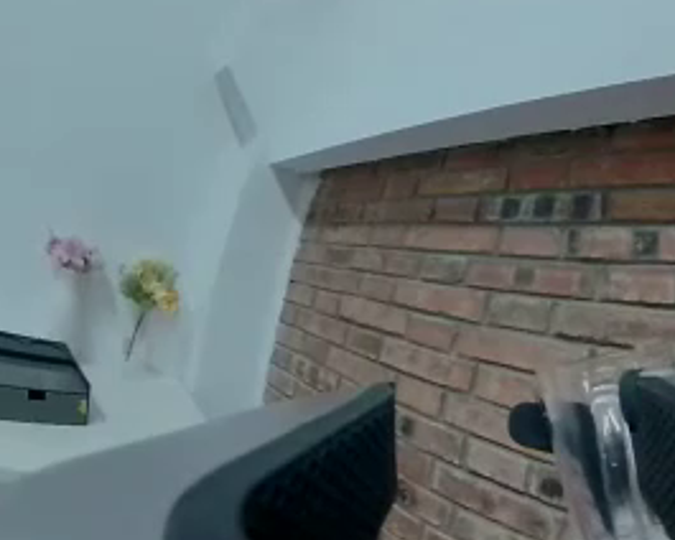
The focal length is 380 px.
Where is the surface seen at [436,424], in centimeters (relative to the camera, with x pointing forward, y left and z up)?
(63.2, -14.9, -26.3)

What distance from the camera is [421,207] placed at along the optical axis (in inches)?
30.67

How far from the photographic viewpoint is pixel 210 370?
1.127m

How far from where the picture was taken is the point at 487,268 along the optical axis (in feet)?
1.975

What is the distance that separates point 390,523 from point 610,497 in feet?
2.181

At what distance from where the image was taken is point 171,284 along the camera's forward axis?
1.089 m

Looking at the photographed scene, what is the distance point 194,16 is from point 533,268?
123.1cm

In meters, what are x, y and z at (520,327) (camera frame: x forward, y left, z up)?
(0.528, -0.261, -0.093)

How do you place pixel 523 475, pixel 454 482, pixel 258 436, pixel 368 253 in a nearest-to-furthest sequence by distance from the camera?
pixel 258 436 → pixel 523 475 → pixel 454 482 → pixel 368 253

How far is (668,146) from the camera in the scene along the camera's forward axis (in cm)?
36.1

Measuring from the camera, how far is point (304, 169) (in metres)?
1.105

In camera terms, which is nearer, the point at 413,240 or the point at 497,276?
the point at 497,276

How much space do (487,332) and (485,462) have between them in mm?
201

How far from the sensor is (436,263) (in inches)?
27.80

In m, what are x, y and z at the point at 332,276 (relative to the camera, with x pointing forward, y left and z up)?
(1.002, 0.013, -0.016)

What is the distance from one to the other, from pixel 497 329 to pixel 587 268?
17.3cm

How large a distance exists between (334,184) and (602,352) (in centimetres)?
85.3

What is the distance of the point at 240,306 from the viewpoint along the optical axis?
1.155 m

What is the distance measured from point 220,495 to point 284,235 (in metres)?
1.154

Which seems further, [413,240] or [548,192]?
[413,240]

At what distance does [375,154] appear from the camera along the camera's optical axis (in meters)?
0.833

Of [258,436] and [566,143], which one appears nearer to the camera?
[258,436]

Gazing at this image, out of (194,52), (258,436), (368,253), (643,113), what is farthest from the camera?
(194,52)
